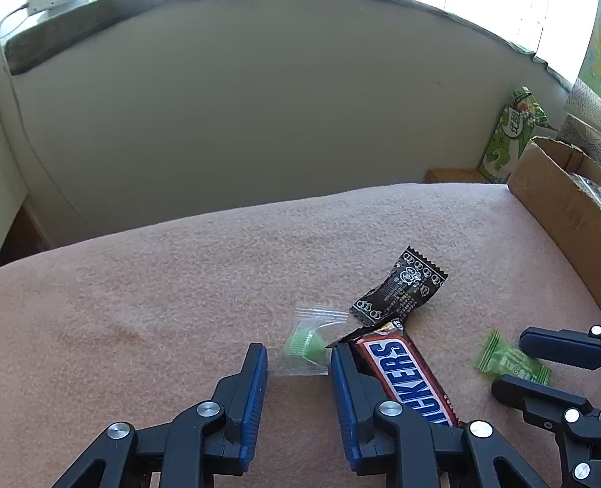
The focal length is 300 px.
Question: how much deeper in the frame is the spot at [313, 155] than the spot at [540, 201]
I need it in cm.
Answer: about 40.2 cm

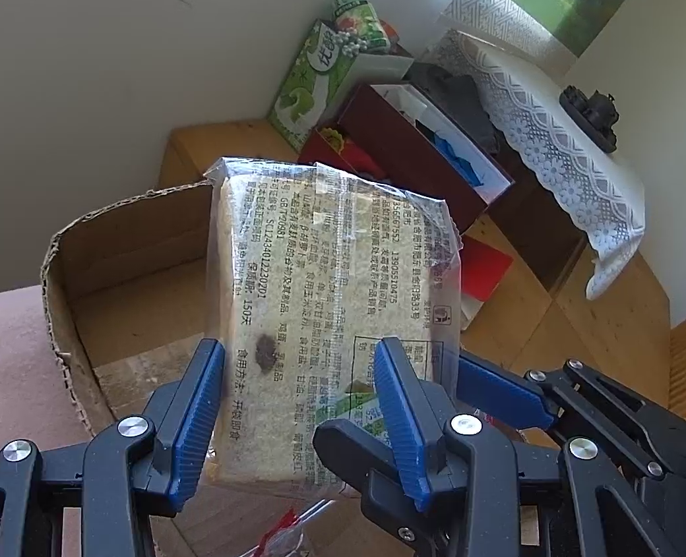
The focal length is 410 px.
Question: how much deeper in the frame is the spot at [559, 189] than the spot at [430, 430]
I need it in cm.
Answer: about 78.2 cm

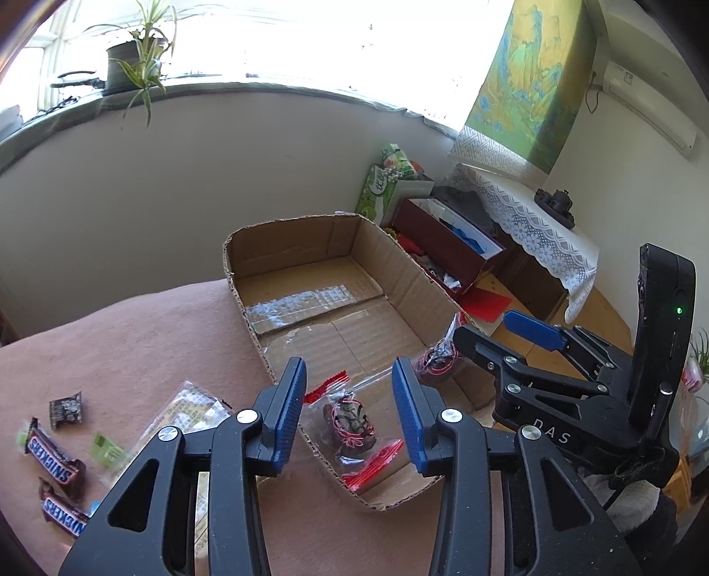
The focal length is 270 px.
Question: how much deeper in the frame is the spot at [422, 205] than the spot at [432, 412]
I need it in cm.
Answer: about 72.9 cm

